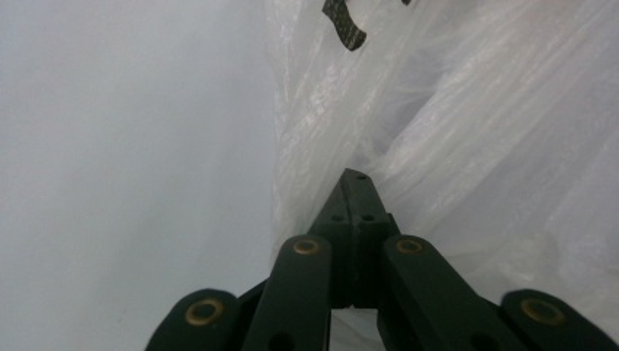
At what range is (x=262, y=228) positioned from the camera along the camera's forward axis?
4.69 inches

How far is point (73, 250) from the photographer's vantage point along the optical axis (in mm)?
128

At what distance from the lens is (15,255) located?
0.13m

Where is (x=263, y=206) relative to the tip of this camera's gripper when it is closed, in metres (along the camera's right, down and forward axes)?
(-0.027, 0.005, 0.005)

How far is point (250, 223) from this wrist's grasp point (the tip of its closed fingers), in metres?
0.04

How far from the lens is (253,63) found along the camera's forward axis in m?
0.14

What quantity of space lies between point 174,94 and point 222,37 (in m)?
0.03

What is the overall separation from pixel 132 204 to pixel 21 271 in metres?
0.05

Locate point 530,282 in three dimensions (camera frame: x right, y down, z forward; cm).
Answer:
(6.6, 3.2, 9.3)

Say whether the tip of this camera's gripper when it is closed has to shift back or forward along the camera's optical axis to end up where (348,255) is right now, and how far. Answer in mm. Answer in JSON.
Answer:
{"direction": "back", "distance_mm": 35}

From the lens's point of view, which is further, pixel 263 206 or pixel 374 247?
pixel 263 206

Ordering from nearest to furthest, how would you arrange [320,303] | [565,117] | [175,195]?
1. [320,303]
2. [565,117]
3. [175,195]

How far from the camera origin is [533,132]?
0.10 m

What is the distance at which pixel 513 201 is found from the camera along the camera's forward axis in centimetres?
9.8

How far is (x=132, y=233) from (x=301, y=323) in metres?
0.10

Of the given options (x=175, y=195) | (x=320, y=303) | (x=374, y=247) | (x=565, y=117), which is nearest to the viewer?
(x=320, y=303)

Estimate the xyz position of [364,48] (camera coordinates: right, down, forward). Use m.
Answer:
(0.021, -0.048, 0.119)

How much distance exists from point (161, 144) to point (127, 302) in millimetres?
64

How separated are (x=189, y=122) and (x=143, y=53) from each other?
0.144 ft

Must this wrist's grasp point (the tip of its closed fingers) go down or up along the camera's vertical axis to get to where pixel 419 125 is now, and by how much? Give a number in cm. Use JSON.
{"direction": "up", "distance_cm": 2.4}

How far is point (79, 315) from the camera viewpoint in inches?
4.77

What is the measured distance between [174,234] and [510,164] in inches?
4.81

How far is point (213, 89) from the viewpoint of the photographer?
0.14 meters

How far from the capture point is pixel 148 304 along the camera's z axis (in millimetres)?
119

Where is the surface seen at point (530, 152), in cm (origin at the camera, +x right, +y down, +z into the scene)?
(7.0, -0.7, 9.9)

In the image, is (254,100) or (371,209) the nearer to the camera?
(371,209)

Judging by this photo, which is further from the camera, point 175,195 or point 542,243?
point 175,195
